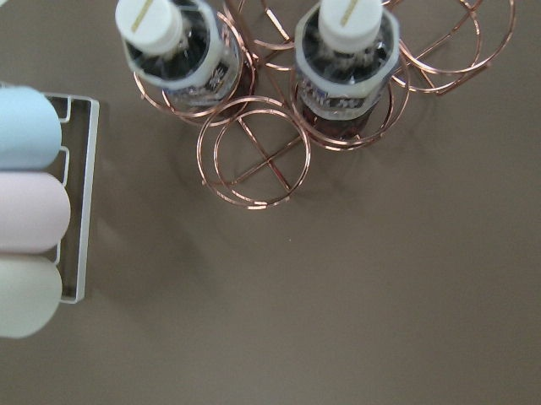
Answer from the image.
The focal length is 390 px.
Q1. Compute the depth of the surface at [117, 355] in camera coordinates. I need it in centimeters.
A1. Measured from the camera, the surface at [117, 355] is 45.5 cm away.

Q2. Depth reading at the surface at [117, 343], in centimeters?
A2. The camera sees the surface at [117, 343] at a depth of 45.4 cm.

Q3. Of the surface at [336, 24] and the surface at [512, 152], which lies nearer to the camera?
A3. In the depth comparison of the surface at [336, 24] and the surface at [512, 152], the closer one is the surface at [336, 24].

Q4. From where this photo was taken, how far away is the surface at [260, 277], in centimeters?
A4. The surface at [260, 277] sits 43.2 cm from the camera.

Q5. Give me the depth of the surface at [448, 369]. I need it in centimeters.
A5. The estimated depth of the surface at [448, 369] from the camera is 41.8 cm.

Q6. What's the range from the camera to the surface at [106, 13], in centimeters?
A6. The surface at [106, 13] lies at roughly 43.0 cm from the camera.

